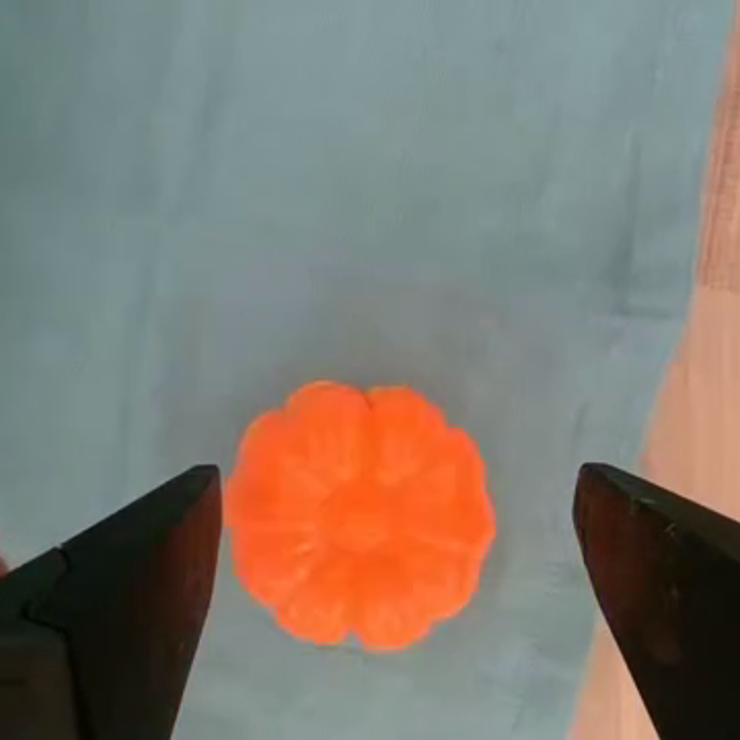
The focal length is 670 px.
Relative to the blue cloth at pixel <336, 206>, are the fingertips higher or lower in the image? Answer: lower
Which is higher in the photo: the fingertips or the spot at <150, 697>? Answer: the fingertips
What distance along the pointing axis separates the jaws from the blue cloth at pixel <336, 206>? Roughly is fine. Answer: approx. 5 centimeters
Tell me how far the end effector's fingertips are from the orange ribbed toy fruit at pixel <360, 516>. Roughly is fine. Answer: approx. 1 centimeter
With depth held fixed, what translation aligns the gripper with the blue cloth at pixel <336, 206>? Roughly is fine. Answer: left by 1 centimeter, up by 4 centimeters
